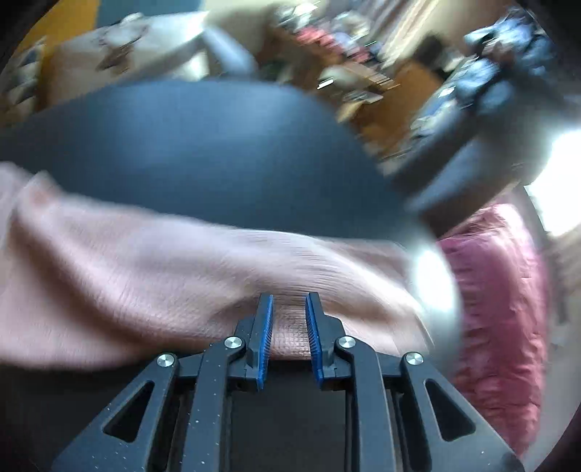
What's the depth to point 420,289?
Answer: 167 mm
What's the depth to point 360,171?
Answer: 217 mm
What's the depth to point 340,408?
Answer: 107 mm
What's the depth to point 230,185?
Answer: 157 mm
